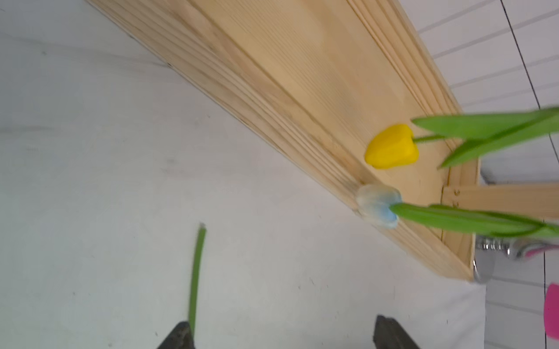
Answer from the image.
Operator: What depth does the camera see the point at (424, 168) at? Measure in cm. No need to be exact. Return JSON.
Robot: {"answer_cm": 48}
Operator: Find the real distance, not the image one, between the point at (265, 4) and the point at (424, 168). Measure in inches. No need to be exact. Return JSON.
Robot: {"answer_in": 14}
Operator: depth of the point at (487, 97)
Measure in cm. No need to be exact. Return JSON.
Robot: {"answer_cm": 53}
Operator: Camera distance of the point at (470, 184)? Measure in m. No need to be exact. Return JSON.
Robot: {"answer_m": 0.49}
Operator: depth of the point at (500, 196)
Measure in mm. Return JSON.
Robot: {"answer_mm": 443}
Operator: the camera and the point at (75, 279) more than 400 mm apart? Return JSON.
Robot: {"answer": false}
